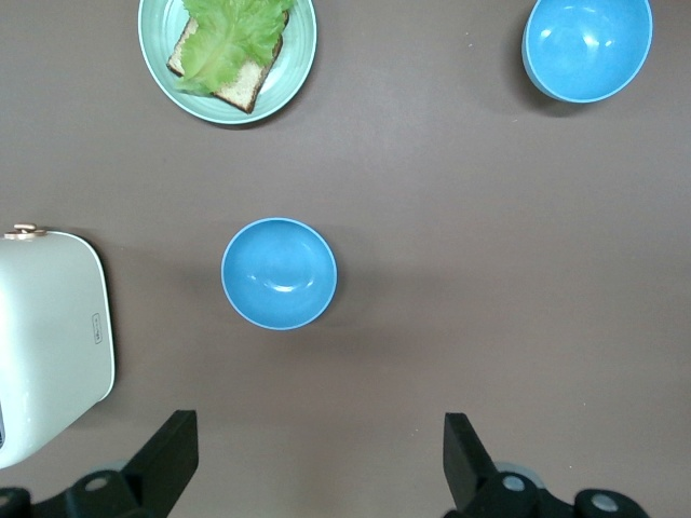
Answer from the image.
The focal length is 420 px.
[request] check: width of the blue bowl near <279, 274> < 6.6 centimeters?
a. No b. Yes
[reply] a.
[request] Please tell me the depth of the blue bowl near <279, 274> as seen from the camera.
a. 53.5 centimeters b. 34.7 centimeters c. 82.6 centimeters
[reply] a.
